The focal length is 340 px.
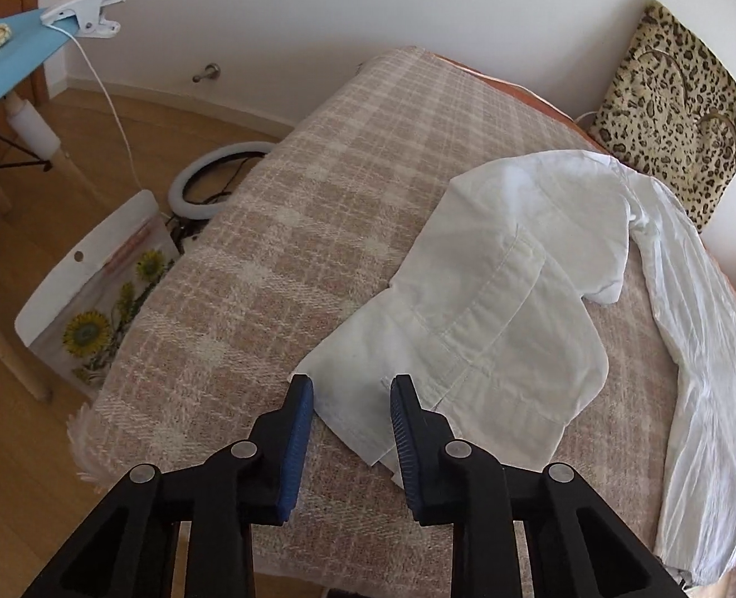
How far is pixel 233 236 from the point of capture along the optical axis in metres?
0.150

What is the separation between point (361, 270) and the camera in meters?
0.156

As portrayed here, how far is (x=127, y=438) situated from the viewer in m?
0.094

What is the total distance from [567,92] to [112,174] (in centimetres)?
103.6

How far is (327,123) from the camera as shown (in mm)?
222

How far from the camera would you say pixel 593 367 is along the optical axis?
13.1 centimetres

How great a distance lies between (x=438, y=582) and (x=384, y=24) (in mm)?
753

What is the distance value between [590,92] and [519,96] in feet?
0.663

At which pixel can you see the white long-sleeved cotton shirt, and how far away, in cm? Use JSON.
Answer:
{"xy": [500, 306], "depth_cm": 14.3}

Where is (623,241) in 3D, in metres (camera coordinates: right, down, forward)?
(0.200, -0.044, 0.211)

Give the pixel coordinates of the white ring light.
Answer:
(215, 171)

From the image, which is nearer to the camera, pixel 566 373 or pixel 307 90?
pixel 566 373

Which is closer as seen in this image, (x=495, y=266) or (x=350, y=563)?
(x=350, y=563)

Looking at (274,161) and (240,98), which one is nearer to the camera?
(274,161)

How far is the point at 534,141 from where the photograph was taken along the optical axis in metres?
0.318

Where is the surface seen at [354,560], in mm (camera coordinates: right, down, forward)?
(-4, 90, 93)

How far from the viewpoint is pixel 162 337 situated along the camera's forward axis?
117 mm

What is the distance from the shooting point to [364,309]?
14.2 cm

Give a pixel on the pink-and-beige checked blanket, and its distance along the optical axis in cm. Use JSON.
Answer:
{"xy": [304, 217], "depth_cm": 16.6}

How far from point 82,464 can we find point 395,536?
0.122m
